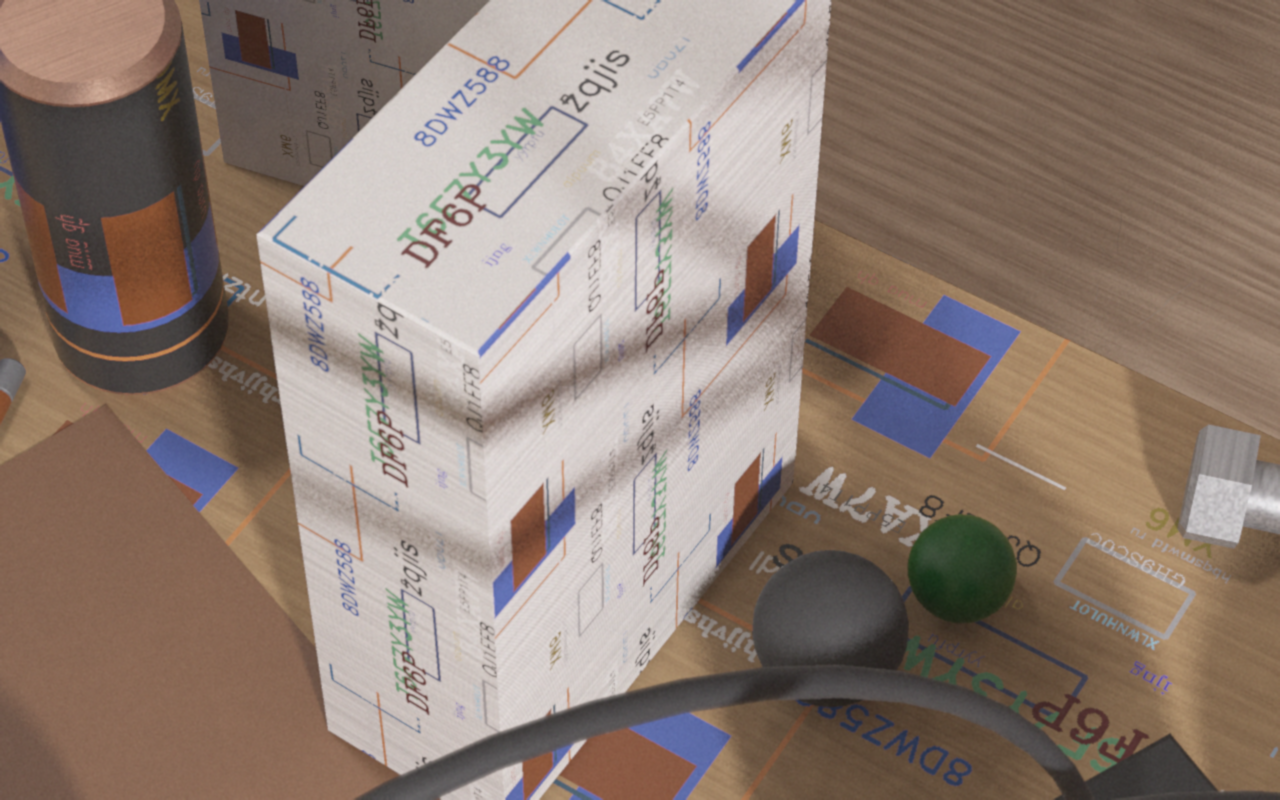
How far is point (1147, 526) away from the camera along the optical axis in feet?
2.89

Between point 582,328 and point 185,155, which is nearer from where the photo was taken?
point 582,328

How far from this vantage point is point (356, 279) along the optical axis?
661mm

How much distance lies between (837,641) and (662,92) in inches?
7.25

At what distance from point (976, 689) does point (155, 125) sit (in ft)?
0.90

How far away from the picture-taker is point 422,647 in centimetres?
76.4

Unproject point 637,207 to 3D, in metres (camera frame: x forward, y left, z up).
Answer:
(0.687, 0.001, 0.043)

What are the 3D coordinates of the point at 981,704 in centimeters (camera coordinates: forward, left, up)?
(57.0, -6.4, -5.7)

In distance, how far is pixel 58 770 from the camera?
2.718ft

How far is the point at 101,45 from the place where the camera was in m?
0.81

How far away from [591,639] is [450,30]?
0.19 metres

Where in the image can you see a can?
(113,188)

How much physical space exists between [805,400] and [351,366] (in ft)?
0.82

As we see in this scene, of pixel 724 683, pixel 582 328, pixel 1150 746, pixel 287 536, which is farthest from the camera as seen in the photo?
pixel 287 536

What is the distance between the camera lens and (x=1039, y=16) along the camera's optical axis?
201.1 centimetres

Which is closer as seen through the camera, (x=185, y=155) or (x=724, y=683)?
(x=724, y=683)

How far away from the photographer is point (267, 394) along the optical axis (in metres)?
0.91

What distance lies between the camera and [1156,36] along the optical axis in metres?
2.00
